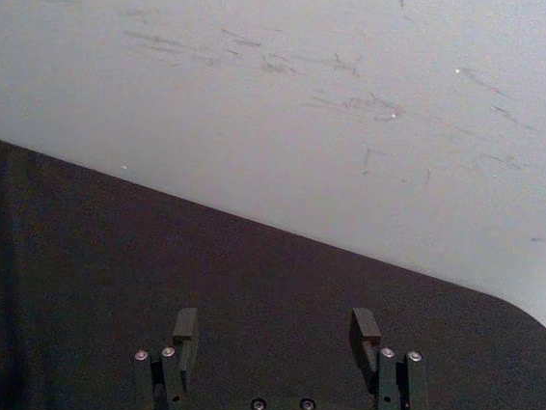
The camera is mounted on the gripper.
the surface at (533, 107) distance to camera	33.2 centimeters
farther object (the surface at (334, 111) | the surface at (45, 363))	the surface at (334, 111)
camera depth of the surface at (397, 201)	39.2 centimeters
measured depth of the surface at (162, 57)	36.3 centimeters
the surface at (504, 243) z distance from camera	39.6 centimeters
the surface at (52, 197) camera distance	36.6 centimeters
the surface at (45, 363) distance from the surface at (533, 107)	42.8 centimeters
